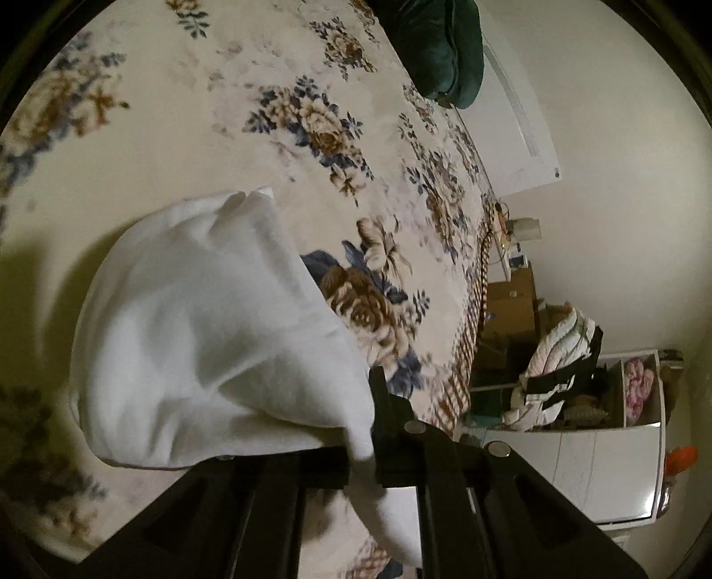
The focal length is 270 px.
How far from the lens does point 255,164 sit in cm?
24.8

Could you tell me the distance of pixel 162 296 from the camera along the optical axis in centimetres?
11.5

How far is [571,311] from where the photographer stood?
1.434 metres

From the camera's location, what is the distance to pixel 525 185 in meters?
1.275

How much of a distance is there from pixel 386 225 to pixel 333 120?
7.51 inches

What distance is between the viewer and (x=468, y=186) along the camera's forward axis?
0.872m

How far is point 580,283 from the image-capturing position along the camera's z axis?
61.33 inches

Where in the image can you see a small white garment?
(200, 334)

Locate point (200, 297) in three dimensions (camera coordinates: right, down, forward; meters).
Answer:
(-0.077, -0.002, 0.118)

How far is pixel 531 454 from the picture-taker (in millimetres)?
1707

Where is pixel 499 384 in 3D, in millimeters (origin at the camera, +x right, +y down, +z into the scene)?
(963, 564, 1631)

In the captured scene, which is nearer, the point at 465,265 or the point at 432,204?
the point at 432,204

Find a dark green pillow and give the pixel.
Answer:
(441, 45)

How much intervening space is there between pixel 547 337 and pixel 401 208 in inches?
59.46

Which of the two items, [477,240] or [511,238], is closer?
[477,240]

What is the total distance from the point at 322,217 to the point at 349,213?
55 mm

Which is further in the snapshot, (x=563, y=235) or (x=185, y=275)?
(x=563, y=235)

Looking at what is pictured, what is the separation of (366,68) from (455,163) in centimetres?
47.4

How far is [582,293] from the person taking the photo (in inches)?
63.07
